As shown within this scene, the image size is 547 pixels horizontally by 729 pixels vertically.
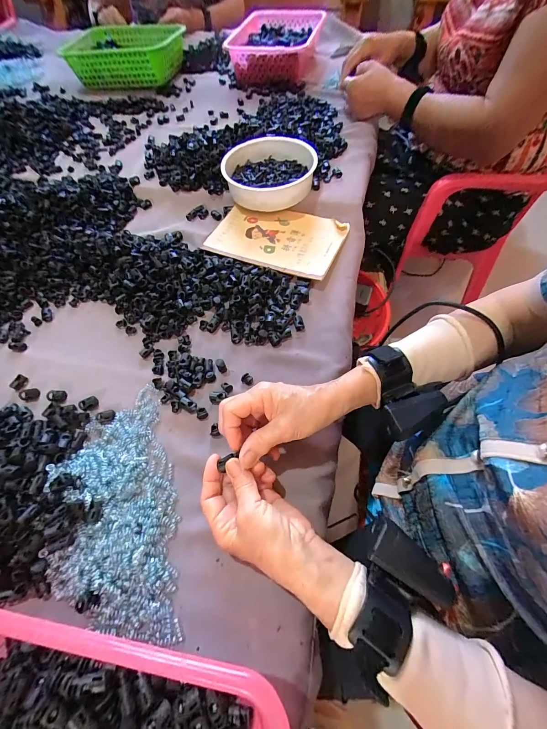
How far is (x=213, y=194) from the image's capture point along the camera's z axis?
1.823ft

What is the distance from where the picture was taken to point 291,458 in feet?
1.077

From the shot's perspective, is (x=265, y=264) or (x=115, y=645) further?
(x=265, y=264)

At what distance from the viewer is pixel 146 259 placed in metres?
0.453

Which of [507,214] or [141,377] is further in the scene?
[507,214]

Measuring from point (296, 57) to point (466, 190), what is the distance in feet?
1.838

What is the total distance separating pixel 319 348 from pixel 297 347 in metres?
0.029

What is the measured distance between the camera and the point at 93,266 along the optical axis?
46.7 centimetres

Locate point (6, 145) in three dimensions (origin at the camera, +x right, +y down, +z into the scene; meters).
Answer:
(-0.571, -0.468, 0.639)

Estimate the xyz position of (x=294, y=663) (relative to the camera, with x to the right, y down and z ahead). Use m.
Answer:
(0.018, 0.247, 0.247)

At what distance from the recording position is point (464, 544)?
0.261 meters

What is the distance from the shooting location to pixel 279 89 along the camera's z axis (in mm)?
741

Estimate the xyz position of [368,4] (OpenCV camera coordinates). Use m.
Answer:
(0.561, -2.123, 1.763)

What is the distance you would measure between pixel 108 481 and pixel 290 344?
10.36 inches

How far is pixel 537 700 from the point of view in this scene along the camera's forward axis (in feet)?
0.659

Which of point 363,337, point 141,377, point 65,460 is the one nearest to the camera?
point 65,460

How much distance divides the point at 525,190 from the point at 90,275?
2.886ft

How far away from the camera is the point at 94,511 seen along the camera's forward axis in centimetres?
29.4

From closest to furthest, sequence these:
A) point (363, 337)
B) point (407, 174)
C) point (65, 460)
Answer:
point (65, 460) → point (363, 337) → point (407, 174)

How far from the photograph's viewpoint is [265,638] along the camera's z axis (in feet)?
0.835

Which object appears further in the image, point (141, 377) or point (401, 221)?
point (401, 221)

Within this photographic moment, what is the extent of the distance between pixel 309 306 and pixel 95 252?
13.38 inches

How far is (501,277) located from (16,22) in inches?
95.03
